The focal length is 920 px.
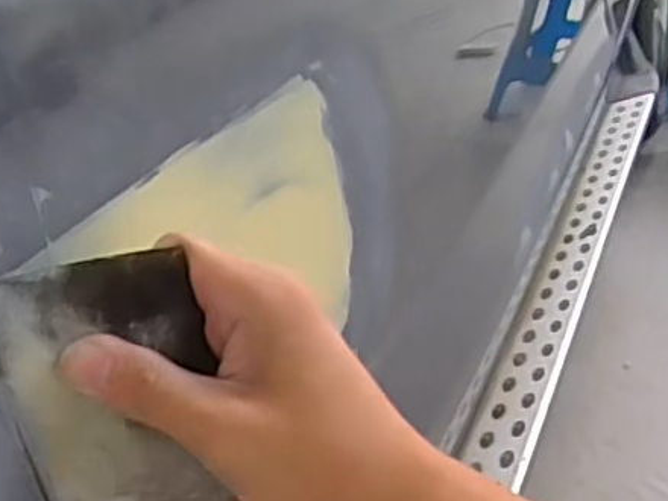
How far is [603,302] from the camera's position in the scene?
1662mm

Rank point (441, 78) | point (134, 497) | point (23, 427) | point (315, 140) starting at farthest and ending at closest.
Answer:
point (441, 78) → point (315, 140) → point (134, 497) → point (23, 427)

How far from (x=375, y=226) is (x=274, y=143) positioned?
5.63 inches

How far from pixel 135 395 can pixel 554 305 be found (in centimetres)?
95.4

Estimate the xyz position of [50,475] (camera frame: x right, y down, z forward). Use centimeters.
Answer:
(-9.6, 7.6, 30.5)

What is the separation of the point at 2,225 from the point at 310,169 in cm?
20.1

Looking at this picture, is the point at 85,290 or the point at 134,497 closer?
the point at 85,290

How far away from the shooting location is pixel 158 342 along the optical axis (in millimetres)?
319

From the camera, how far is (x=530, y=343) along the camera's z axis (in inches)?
44.30

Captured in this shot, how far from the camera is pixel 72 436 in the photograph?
308 mm

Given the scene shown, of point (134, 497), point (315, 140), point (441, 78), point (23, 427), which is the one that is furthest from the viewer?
point (441, 78)

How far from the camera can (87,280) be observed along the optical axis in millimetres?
299

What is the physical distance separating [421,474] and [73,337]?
0.402ft

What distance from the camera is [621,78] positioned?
5.981ft

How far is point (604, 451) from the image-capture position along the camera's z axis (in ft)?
4.51

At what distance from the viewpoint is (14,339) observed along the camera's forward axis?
0.29 meters

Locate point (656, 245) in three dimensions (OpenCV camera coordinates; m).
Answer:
(0.642, -0.009, 1.856)

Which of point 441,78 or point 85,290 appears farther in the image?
point 441,78

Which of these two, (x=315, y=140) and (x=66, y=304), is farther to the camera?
(x=315, y=140)

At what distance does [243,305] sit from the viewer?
0.30m

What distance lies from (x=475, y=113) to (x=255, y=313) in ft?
4.26

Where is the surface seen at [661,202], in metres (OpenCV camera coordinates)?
(0.698, -0.100, 1.995)

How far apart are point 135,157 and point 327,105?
155 mm
